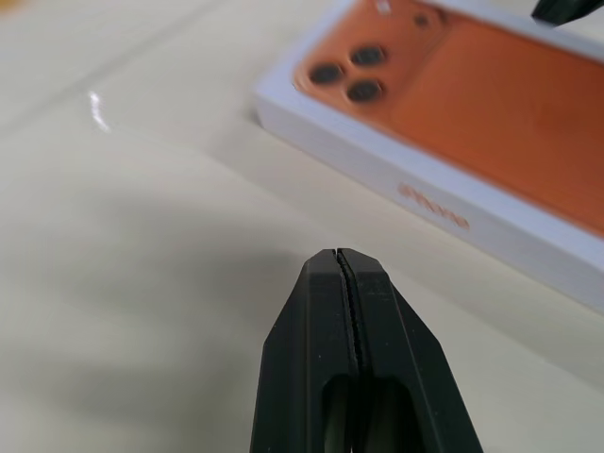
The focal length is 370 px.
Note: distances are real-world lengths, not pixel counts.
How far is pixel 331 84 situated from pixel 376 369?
0.124 meters

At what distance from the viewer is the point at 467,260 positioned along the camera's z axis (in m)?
0.142

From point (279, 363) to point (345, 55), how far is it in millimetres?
136

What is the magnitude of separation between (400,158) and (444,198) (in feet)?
0.072

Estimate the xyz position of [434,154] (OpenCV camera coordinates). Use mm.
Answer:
(49, -28, 137)

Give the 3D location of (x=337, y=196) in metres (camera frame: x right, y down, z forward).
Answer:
(0.015, -0.014, 0.158)

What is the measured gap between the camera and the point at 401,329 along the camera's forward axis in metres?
0.064

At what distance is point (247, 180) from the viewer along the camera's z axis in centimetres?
16.4

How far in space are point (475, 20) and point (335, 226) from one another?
10.4 cm

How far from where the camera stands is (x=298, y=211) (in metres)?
0.154

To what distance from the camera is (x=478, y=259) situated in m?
0.143

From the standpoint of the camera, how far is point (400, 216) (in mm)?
152

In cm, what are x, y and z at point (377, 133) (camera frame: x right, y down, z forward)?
(2.8, -3.7, 14.3)

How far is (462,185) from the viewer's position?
13.3cm

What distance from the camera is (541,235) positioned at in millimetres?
124

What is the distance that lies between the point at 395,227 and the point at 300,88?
70 mm

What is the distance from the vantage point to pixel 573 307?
5.28 inches
